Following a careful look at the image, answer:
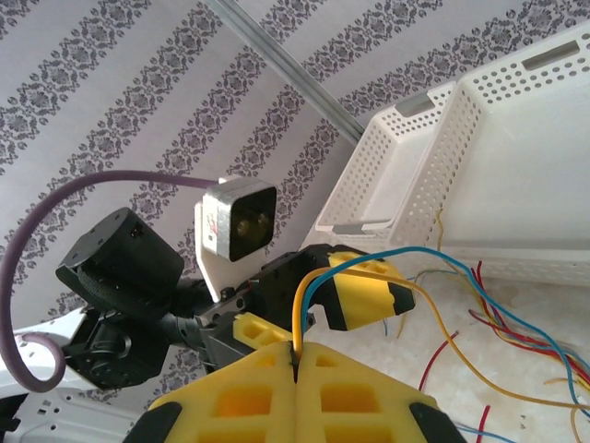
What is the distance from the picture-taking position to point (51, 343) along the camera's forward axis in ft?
0.985

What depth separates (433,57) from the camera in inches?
27.45

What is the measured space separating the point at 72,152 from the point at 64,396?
468mm

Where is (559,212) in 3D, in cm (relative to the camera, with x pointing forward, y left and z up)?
(41.8, -30.7, 1.5)

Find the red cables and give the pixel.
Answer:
(489, 318)

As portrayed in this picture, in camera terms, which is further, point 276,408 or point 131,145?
point 131,145

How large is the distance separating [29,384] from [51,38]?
27.58 inches

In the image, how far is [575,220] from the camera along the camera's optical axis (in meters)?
0.398

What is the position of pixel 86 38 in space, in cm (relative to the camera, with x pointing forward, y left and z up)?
(71.6, 41.8, 37.4)

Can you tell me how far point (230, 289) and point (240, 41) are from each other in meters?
0.806

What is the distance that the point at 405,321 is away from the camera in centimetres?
50.5

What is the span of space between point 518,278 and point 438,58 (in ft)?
1.570

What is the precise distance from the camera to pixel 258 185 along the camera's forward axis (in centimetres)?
21.9

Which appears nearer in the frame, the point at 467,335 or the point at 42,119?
the point at 467,335

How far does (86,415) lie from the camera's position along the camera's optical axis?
17.51 inches

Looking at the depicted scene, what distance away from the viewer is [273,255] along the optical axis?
920mm

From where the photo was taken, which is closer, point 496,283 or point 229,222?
point 229,222

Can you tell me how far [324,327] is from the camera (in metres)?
0.634
